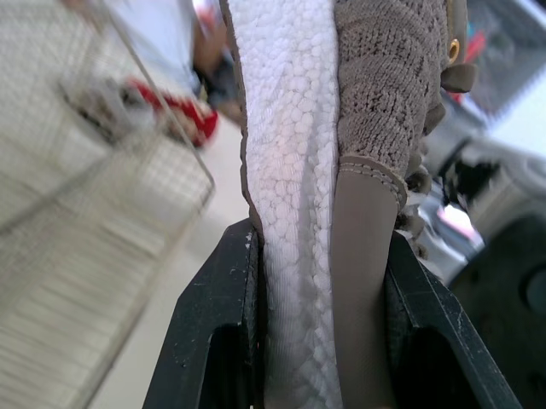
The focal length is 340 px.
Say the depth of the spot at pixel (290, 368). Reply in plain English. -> From the viewpoint of this photo, the spot at pixel (290, 368) is 2.6in away.
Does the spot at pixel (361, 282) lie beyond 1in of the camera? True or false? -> True
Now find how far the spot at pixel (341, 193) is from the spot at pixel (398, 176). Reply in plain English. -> distance from the spot at pixel (398, 176) to the spot at pixel (341, 193) is roughly 0.5in
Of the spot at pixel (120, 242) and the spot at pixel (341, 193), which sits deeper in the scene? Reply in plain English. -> Comparing the spot at pixel (120, 242) with the spot at pixel (341, 193), the object at greater depth is the spot at pixel (120, 242).
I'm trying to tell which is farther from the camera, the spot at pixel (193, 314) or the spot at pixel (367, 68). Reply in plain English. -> Of the pair the spot at pixel (193, 314) and the spot at pixel (367, 68), the one farther out is the spot at pixel (367, 68).
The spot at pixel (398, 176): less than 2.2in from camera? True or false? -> False
